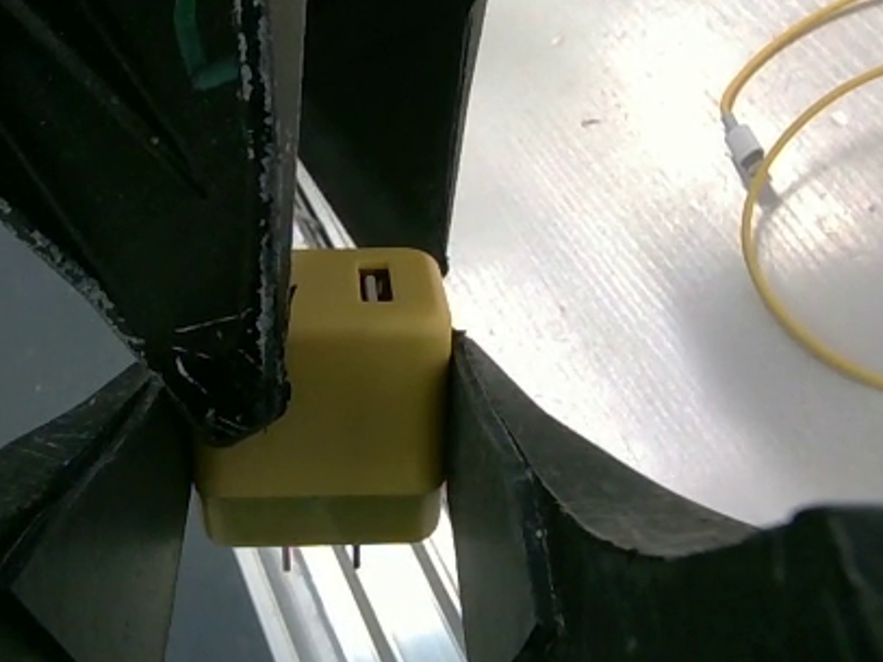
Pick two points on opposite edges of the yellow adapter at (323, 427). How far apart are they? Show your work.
Physical size ~ 4.7 cm
Endpoints: (323, 250), (323, 543)
Apparent size = 543 - 250 = 293 px
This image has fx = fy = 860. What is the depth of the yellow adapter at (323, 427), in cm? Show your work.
Depth = focal length * physical size / apparent size = 860 * 4.7 / 293 = 13.8 cm
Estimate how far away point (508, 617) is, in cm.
7.7
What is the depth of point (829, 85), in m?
0.28
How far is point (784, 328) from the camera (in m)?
0.27
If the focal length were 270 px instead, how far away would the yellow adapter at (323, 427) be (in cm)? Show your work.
Depth = focal length * physical size / apparent size = 270 * 4.7 / 293 = 4.3 cm
